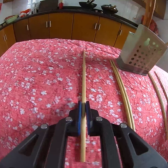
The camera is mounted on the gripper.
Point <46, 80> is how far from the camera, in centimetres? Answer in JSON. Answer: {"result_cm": 14.7}
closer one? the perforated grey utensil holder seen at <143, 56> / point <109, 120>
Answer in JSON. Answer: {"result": "point <109, 120>"}
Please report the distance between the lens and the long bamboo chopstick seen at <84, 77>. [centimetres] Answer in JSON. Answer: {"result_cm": 16.3}
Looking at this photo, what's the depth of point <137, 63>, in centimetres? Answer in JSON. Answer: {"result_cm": 18.6}
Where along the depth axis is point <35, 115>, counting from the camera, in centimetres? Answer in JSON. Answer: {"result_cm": 10.3}
